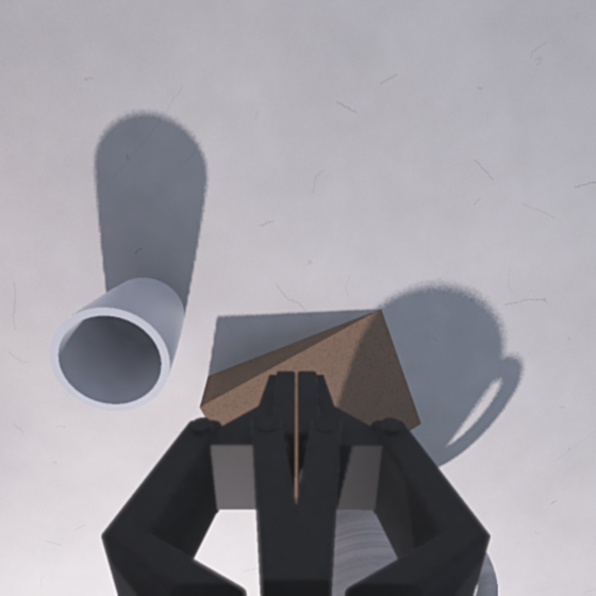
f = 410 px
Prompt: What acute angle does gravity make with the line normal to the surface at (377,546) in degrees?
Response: 89°

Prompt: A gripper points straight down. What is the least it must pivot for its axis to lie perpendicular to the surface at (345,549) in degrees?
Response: 89°

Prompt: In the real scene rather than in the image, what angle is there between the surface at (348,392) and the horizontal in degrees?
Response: 16°

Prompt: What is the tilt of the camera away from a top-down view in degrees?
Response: 20°

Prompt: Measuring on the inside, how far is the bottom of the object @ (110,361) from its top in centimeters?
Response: 5.1 centimetres

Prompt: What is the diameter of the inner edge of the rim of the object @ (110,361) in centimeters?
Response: 4.1 centimetres

